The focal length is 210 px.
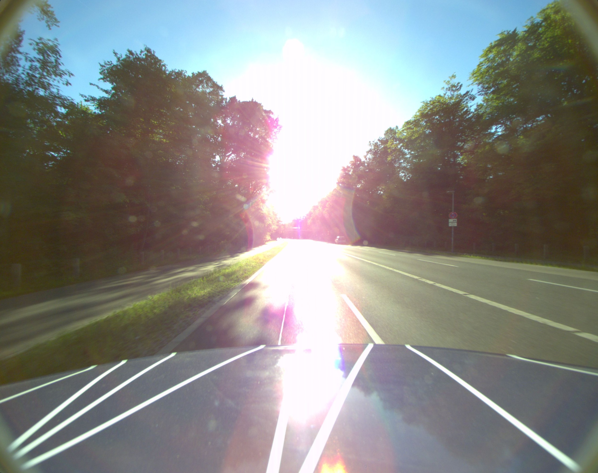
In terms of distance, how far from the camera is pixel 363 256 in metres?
16.8

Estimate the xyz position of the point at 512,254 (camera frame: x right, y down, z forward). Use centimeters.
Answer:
(1555, 115, 1535)

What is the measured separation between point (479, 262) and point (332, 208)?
51.9m

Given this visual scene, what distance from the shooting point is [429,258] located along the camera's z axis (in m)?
14.2

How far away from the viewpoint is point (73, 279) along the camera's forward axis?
759cm

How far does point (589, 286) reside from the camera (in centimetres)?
616

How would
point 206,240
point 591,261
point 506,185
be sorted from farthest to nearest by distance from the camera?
point 206,240, point 506,185, point 591,261

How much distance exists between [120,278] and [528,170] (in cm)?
2580

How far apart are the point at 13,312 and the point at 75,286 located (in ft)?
9.04

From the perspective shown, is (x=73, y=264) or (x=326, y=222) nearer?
(x=73, y=264)

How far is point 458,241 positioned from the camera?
20295 millimetres

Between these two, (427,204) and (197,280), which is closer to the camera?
(197,280)

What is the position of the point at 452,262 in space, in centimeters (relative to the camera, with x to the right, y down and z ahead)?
(881, 135, 1213)

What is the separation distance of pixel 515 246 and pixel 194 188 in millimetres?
25704

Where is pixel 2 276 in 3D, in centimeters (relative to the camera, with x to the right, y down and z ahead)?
(-941, 119, 664)

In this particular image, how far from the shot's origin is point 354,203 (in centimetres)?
4532

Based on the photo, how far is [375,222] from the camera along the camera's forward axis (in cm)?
4132

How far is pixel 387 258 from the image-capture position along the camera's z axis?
49.8ft

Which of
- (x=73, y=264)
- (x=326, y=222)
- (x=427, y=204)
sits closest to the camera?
(x=73, y=264)

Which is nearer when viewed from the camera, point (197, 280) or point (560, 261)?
point (197, 280)

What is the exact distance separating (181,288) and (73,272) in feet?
14.2

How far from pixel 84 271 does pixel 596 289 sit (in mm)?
17424

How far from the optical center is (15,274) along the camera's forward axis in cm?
703
